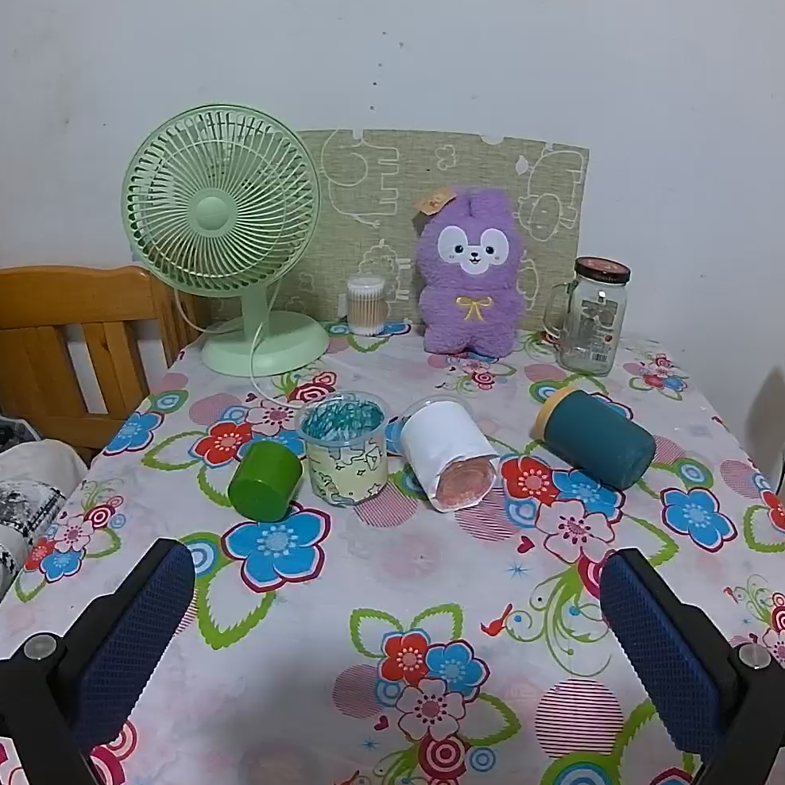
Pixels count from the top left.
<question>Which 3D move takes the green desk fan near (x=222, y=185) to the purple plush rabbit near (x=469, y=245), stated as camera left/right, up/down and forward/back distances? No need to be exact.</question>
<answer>right: 267 mm; down: 16 mm; forward: 165 mm</answer>
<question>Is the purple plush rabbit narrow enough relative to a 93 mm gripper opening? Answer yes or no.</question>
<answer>no</answer>
